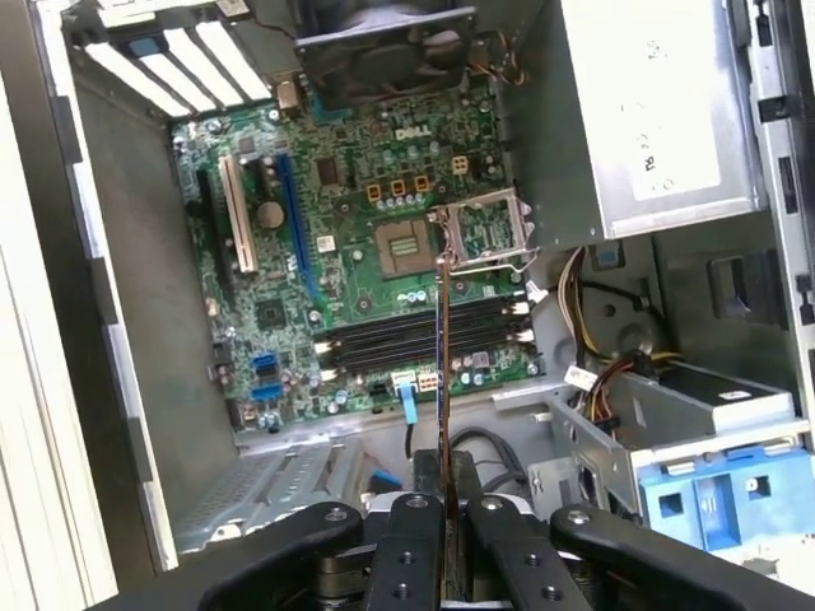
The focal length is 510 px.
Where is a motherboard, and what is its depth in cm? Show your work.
Location: (324, 213)
Endpoints: (199, 269), (521, 215)
Span in the image = √((521 − 199)² + (269 − 215)²) = 326 px
Physical span ≈ 24.5 cm
Depth = focal length × physical span / span in the image = 510 × 24.5 / 326 = 38.3 cm
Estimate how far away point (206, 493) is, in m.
0.33
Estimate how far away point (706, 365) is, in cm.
34.3
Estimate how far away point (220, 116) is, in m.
0.38
